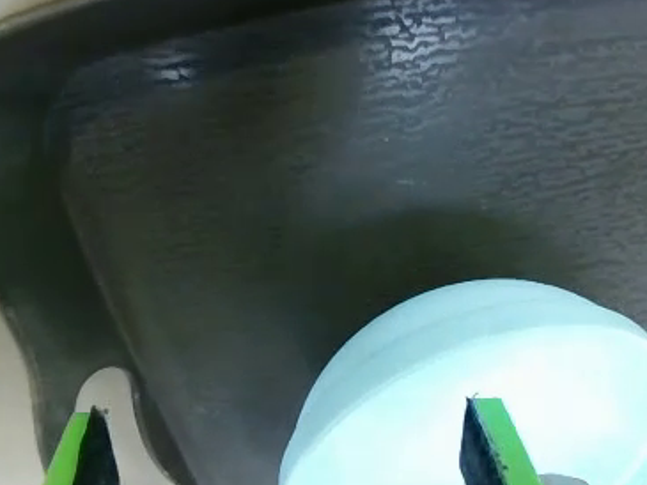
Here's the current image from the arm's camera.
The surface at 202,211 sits 16.8 centimeters from the camera.
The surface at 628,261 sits 19.2 centimeters from the camera.
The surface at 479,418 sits 12.9 centimeters from the camera.
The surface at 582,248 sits 18.7 centimeters from the camera.
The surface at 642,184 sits 17.9 centimeters from the camera.
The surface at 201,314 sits 18.3 centimeters from the camera.
